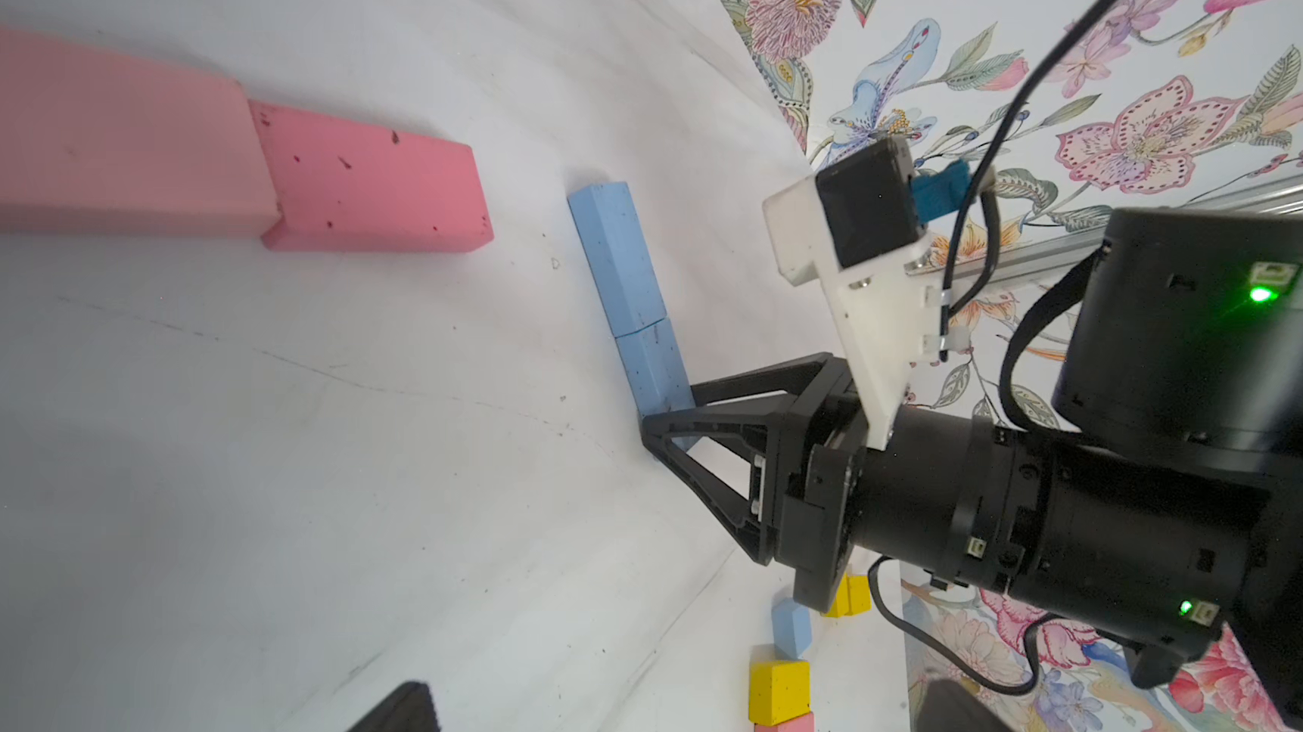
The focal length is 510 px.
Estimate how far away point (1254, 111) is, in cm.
51.5
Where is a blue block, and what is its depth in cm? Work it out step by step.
Location: (658, 365)
Endpoints: (628, 378), (682, 361)
Size in the image = sqrt((682 - 628)^2 + (378 - 361)^2) = 57 px
True size ≈ 2.8 cm
Distance from the camera = focal length * true size / size in the image = 510 * 2.8 / 57 = 25.1 cm
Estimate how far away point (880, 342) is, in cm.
16.8
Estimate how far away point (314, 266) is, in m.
0.14
